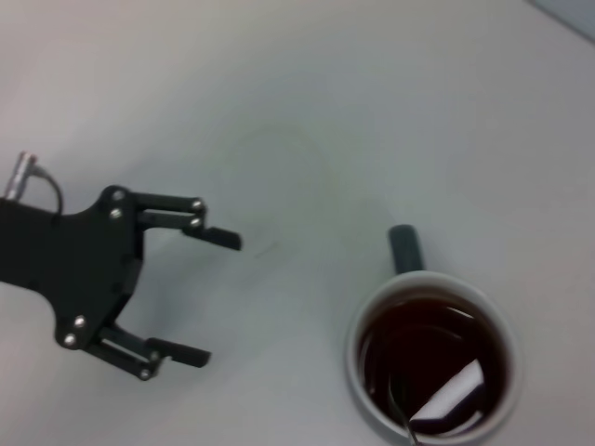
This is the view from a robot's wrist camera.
Q1. Work out how far the point at column 80, row 294 is from the point at column 204, row 215. (Unit: inches) Round it.
A1. around 3 in

Q2. Work out how far the point at column 134, row 421 is from the point at column 304, row 77. (Unit: inches) Round it.
A2. around 11 in

Q3. Work out how far the point at column 45, row 206 is from the point at column 41, row 33. (Unit: inches) Round it.
A3. around 7 in

Q4. Are the camera and the point at column 41, row 33 less than 38 in apart?
A4. yes

Q5. Which is at a greater distance from the camera, the point at column 304, row 77 or the point at column 80, row 294?
A5. the point at column 304, row 77

Q6. Along the camera's viewing axis, how much farther is the point at column 128, row 325 than the point at column 204, row 215 in inches? Round it.
A6. around 3 in

Q7. What's nearer the camera in this picture, the point at column 45, row 206 or the point at column 134, row 421?
A7. the point at column 134, row 421

